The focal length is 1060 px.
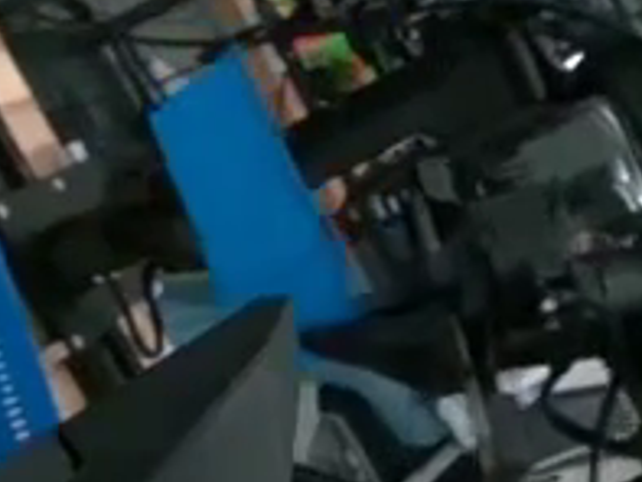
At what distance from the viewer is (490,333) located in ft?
1.712

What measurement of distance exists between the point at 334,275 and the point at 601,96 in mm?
228

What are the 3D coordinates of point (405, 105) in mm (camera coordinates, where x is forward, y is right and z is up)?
(722, 59, 94)

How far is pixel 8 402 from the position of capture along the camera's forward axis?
621 mm

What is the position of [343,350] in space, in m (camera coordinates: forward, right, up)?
(0.542, 0.013, -0.054)

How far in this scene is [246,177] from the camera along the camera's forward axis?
1.970 ft

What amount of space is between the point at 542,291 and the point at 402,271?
0.084 meters

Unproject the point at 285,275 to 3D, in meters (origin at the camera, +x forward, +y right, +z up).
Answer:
(0.585, -0.018, -0.018)

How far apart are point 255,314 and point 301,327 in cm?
45.6

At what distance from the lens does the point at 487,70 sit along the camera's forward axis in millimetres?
708

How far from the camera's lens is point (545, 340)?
1.689ft

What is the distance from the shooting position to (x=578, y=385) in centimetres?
54.7

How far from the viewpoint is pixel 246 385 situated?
86 millimetres

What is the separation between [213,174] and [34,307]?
243mm

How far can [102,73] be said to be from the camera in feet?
9.244

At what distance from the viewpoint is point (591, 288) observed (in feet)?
1.682

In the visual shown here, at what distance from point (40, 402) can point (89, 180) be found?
27.7cm
